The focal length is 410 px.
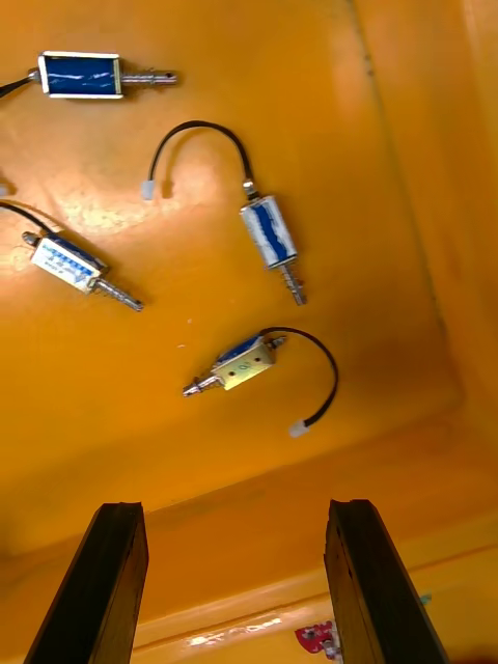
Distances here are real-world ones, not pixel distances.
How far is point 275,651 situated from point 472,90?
13.84 inches

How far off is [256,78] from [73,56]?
0.073 meters

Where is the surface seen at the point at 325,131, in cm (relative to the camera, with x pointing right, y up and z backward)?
(3.8, 8.3, -17.7)

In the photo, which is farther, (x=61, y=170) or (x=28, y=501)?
(x=28, y=501)

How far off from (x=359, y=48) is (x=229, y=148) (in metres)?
0.066

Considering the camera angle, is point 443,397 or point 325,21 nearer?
point 325,21

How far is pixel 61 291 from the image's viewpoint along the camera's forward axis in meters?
0.201

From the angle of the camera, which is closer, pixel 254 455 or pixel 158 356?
pixel 158 356

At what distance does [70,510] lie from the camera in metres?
0.250

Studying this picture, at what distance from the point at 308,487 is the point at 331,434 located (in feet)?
0.103

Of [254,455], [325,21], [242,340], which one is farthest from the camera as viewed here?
[254,455]

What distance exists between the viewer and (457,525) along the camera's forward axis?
0.553ft

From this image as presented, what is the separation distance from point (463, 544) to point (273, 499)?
0.093 metres

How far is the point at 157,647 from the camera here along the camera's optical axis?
0.196 metres

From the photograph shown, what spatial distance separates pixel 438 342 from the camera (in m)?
0.212

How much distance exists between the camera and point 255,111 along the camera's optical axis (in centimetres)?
17.4

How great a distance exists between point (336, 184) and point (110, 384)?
0.501 ft

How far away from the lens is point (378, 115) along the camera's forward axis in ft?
0.574

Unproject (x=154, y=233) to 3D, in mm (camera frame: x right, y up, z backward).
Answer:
(-40, 41, -192)

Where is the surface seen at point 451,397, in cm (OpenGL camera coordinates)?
(11.7, -4.2, -22.2)

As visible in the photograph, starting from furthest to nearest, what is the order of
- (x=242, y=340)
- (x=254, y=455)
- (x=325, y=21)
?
(x=254, y=455)
(x=242, y=340)
(x=325, y=21)

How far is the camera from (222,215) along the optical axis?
189 millimetres

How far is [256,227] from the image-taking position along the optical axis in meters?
0.175
